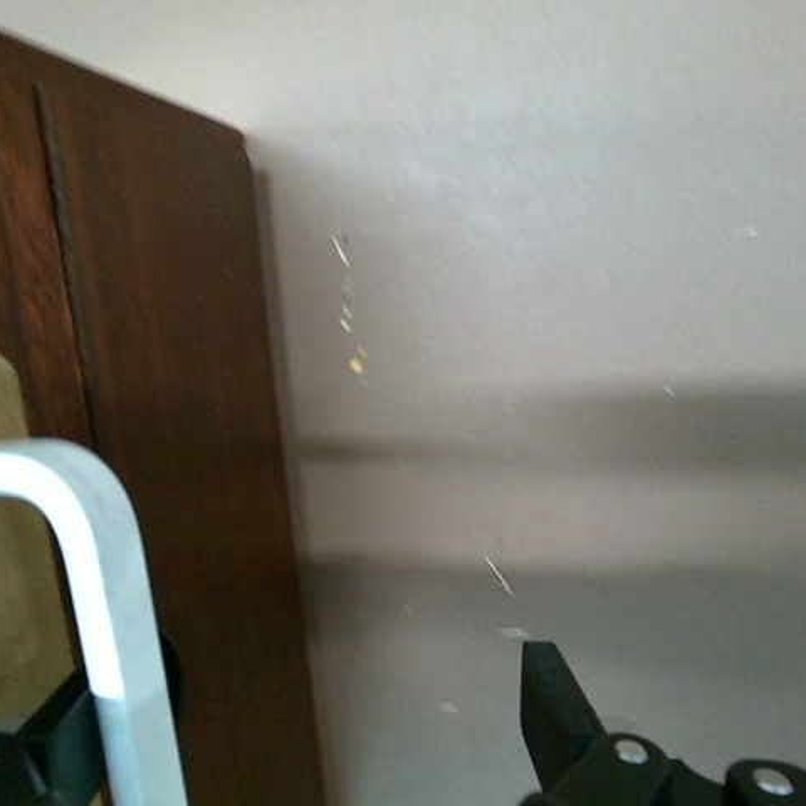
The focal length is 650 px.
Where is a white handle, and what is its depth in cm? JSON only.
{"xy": [59, 477], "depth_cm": 11.6}
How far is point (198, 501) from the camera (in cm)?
20.9
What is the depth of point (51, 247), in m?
0.153
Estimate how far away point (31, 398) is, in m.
0.145
